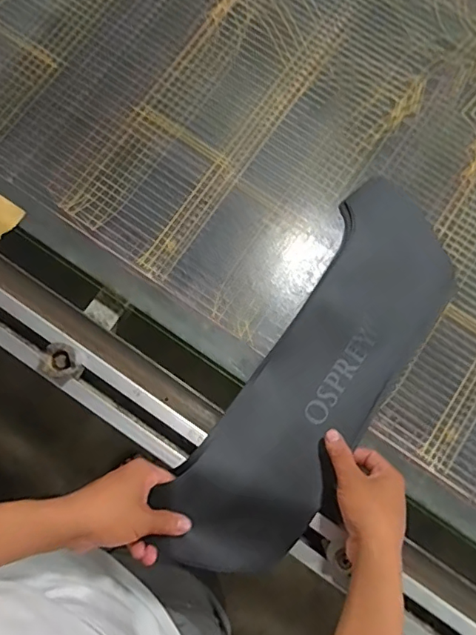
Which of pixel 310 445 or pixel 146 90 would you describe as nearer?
pixel 310 445

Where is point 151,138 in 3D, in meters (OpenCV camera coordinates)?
(-0.111, -0.228, 0.627)

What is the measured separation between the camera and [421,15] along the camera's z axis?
68.2cm

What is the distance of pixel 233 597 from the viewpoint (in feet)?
4.23

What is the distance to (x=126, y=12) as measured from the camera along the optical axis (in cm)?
66.1

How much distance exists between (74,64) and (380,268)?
47.4cm

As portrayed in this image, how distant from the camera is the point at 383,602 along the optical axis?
0.39 metres

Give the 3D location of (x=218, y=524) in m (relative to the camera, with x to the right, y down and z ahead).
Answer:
(-0.020, 0.211, 0.500)

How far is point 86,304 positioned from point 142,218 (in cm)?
13.0

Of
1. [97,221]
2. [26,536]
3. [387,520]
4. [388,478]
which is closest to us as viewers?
[26,536]

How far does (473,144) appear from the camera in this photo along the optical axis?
0.65m

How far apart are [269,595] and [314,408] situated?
94.4cm

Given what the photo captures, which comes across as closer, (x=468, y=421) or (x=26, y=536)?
(x=26, y=536)

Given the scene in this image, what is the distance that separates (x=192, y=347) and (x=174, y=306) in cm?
5.3

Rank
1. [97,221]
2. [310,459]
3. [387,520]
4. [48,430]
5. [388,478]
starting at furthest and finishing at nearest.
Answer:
[48,430], [97,221], [310,459], [388,478], [387,520]

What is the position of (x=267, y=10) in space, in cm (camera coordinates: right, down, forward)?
(4.0, -41.8, 67.5)

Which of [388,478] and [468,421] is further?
[468,421]

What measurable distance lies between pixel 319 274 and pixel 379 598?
13.60 inches

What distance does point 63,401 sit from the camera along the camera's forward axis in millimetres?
1216

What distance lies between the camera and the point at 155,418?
543 millimetres

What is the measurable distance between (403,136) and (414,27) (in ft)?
0.54

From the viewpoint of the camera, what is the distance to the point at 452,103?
656mm

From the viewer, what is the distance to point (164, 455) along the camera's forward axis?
20.63 inches
